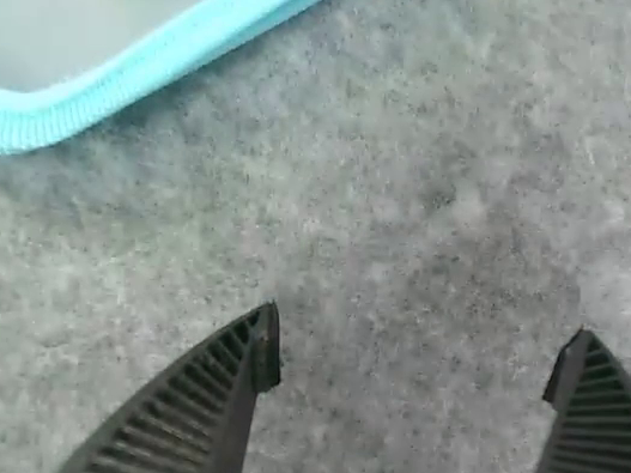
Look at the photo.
distance camera to pixel x=417, y=152: 6.3 inches.
distance camera to pixel x=307, y=222: 5.9 inches.
distance camera to pixel x=547, y=417: 6.0 inches.
distance camera to pixel x=522, y=363: 6.1 inches.
distance camera to pixel x=355, y=448: 5.6 inches.
distance camera to pixel x=416, y=114: 6.4 inches.
